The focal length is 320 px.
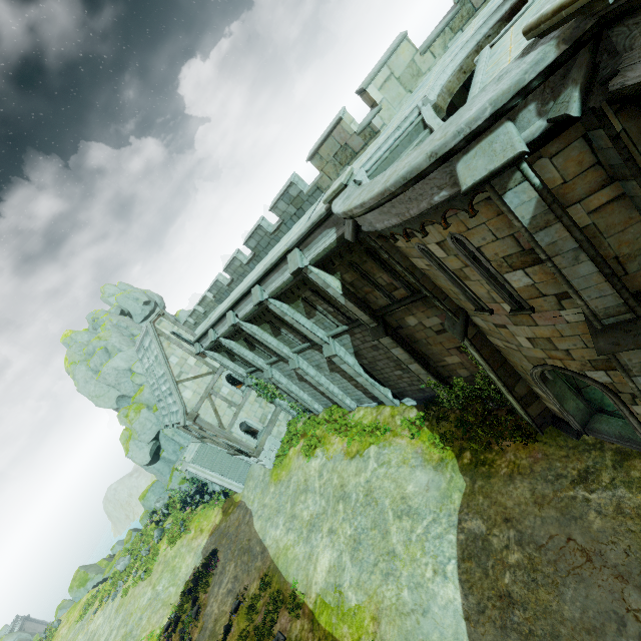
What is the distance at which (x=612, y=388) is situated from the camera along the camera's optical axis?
24.8 ft

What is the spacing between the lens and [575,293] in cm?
574

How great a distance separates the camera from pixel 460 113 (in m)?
4.68

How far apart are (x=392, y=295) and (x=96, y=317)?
153 feet

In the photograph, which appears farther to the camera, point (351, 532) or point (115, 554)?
point (115, 554)

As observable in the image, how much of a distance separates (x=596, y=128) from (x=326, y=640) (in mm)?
17391

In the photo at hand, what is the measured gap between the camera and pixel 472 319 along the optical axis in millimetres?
9367

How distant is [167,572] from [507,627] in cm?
2828

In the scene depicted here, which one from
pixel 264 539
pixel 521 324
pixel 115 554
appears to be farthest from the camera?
pixel 115 554

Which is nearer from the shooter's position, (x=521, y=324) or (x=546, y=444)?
(x=521, y=324)

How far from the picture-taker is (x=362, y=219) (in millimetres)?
7453

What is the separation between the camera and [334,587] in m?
13.5

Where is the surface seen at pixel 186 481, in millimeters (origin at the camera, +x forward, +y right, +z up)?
(35219, -14693, -17664)

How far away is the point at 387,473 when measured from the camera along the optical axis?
15.1 metres

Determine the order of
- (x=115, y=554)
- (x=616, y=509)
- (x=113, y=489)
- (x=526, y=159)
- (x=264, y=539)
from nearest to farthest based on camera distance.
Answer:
(x=526, y=159), (x=616, y=509), (x=264, y=539), (x=115, y=554), (x=113, y=489)

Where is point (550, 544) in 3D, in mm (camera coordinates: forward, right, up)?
(9234, 6623, -6450)

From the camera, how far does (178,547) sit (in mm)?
27922

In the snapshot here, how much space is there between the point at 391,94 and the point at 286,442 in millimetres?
22399

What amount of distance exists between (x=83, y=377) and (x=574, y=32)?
44051mm

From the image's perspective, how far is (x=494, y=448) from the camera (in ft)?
40.0

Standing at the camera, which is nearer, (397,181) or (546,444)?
(397,181)

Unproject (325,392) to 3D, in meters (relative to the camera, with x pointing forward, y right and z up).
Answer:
(20.11, 0.28, -4.49)

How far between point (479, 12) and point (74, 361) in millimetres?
43836
